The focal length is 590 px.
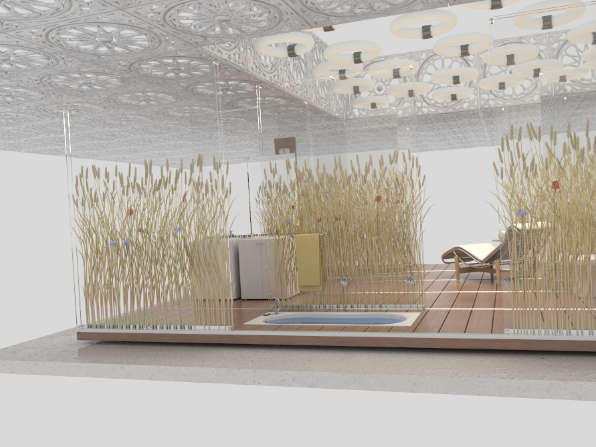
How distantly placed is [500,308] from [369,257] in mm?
1450

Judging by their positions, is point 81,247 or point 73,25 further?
point 81,247

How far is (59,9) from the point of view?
4.65 metres

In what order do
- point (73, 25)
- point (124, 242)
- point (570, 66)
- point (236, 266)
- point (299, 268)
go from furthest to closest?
point (236, 266)
point (299, 268)
point (124, 242)
point (73, 25)
point (570, 66)

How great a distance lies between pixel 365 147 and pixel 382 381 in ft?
9.22

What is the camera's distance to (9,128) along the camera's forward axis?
994 cm

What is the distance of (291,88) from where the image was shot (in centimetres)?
673

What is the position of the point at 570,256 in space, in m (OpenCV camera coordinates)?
(2.16, 0.26, 4.69)

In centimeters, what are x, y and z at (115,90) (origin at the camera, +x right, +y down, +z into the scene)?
(-186, -136, 604)

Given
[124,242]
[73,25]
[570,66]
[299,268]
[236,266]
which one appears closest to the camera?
[570,66]

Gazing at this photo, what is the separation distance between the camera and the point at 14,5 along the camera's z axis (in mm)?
4504

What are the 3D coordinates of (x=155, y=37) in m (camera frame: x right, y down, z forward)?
(-1.31, -1.72, 5.46)

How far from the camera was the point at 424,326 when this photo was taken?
542cm

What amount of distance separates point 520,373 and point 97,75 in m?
5.36

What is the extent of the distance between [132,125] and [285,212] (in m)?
1.93

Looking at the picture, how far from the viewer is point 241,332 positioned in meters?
5.69

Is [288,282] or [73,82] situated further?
[288,282]

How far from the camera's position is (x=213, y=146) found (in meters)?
5.70

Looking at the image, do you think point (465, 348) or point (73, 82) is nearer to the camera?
point (465, 348)

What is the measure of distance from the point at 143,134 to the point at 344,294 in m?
2.75

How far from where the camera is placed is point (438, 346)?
5079mm

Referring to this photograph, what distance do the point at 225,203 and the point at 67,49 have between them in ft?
6.92

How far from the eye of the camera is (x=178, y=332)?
592 cm
